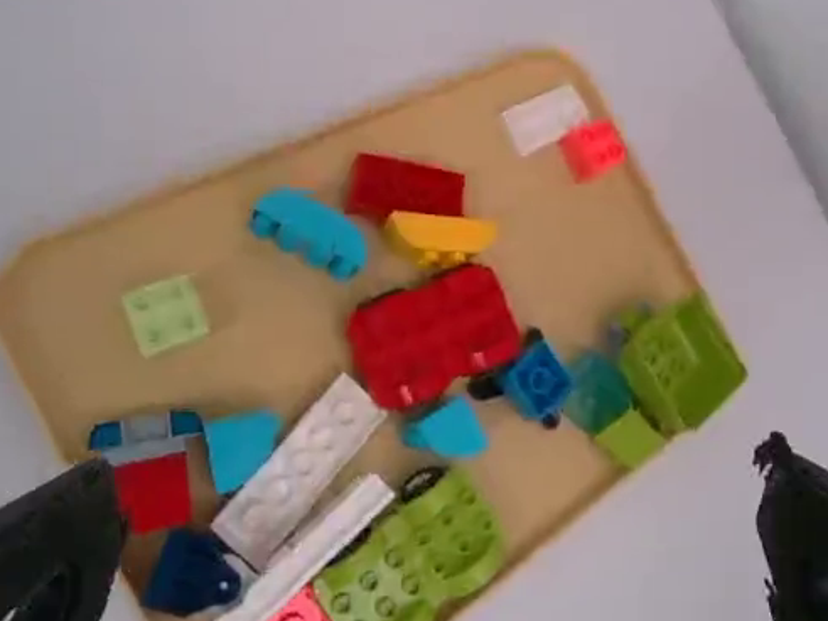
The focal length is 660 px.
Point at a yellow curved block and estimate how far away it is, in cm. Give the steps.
Position in the image: (440, 235)
Opposite edges: (390, 237), (488, 246)
Size in pixels = √((488 - 390)² + (246 - 237)²) = 98 px
Actual size ≈ 5.5 cm
Depth = focal length · actual size / size in pixels = 660 · 5.5 / 98 = 37.0 cm
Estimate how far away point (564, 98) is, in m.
0.450
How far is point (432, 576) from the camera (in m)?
0.327
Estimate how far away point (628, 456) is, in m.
0.391
